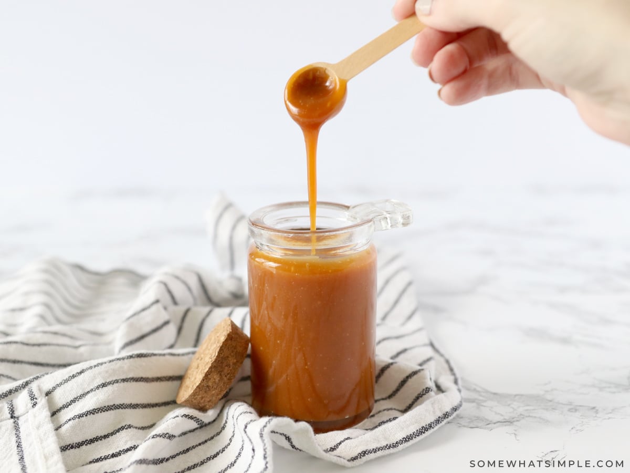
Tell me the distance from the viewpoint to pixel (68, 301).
67.6 centimetres
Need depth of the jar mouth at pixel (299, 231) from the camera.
49.8 centimetres
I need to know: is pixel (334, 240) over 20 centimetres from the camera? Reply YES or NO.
YES
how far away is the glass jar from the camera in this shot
50.7 centimetres
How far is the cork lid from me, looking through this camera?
52.0 centimetres
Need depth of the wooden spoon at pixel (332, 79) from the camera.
51.6 centimetres
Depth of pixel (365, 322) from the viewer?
52.1 centimetres
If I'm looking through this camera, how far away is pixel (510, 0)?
46.5 centimetres
